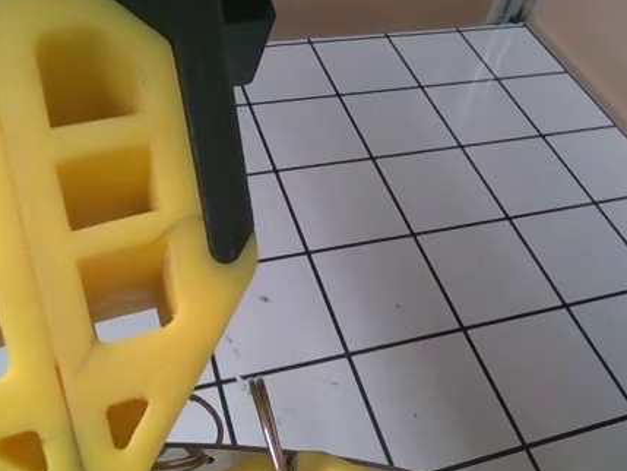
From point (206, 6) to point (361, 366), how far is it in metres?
0.388

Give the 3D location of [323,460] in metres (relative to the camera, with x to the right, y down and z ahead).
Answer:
(0.002, 0.033, 0.084)

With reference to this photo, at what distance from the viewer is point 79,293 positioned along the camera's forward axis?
0.208 ft

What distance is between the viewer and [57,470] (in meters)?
0.063

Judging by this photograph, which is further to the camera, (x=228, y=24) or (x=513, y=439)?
(x=513, y=439)

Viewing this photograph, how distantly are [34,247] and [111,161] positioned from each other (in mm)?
13

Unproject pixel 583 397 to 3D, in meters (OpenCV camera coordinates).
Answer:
(0.206, 0.124, 0.445)

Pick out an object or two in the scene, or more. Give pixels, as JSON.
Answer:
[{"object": "keyring", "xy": [272, 429]}]

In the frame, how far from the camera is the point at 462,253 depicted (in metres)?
0.520

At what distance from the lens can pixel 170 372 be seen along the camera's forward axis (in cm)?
6.8

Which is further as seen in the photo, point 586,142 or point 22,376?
point 586,142

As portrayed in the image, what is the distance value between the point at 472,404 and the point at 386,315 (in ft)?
0.307

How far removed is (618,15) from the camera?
2.329 feet

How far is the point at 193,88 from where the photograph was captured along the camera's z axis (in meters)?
0.069

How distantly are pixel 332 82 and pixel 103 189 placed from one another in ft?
1.998

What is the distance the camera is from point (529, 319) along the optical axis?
48.5cm

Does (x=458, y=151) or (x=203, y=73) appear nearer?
(x=203, y=73)

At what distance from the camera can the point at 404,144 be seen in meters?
0.605
